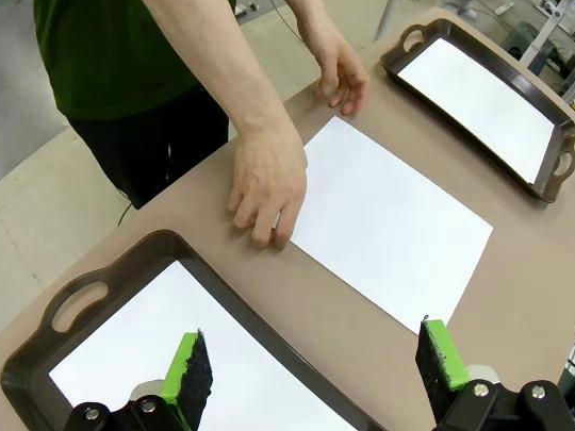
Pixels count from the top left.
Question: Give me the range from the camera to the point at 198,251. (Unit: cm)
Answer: approx. 44.9 cm

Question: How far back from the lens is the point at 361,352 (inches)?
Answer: approx. 16.7 in

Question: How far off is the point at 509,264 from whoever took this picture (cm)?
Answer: approx. 50.3 cm

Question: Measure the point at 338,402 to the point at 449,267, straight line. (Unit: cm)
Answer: approx. 23.7 cm

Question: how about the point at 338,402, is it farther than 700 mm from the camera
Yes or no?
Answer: no

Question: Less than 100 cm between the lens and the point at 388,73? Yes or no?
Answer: yes

